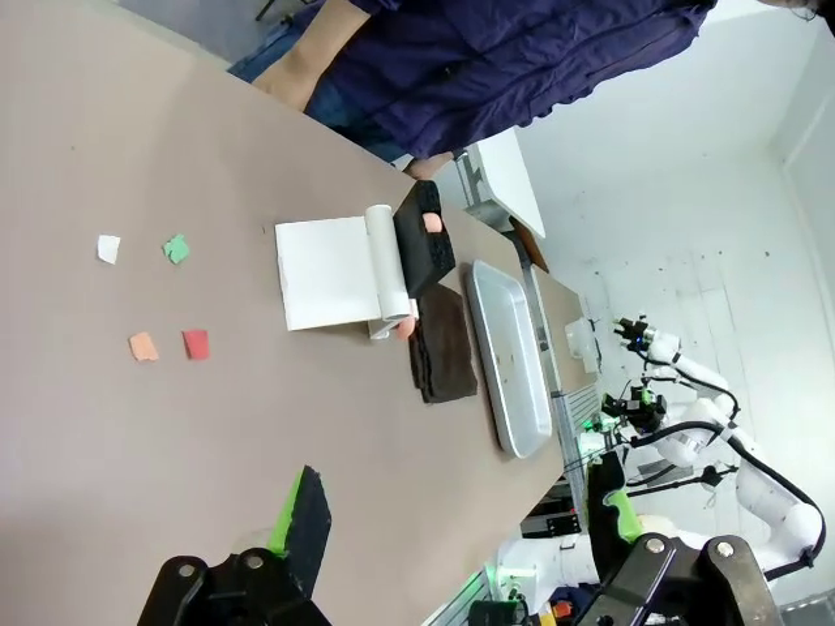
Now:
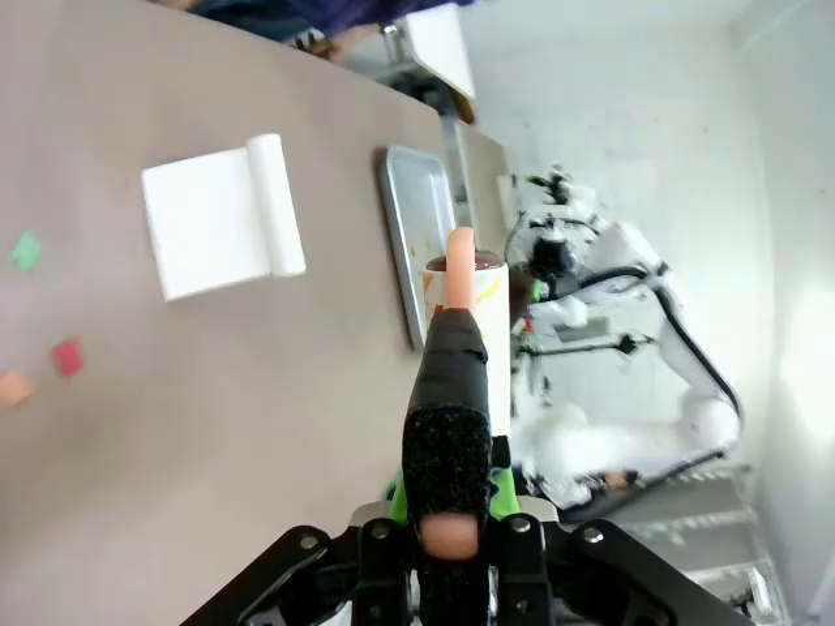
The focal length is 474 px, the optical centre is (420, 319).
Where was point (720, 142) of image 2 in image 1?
[782, 262]
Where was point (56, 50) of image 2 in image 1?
[210, 113]
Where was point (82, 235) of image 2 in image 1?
[224, 256]
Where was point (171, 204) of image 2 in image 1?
[298, 252]
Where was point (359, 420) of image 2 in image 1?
[449, 499]
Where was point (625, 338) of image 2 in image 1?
[709, 470]
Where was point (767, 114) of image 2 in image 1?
[821, 221]
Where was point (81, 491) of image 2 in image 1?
[184, 466]
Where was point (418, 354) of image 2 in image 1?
[505, 454]
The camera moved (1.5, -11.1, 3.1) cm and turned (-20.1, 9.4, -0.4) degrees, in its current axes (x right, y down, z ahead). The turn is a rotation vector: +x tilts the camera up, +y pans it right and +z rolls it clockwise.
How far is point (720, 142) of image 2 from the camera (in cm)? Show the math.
Match in image 1: (782, 262)
Lens distortion: too large to triangulate
Estimated depth ≈ 294.7 cm
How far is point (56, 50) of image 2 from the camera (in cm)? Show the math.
Match in image 1: (210, 113)
Lens distortion: too large to triangulate
Estimated depth ≈ 22.0 cm
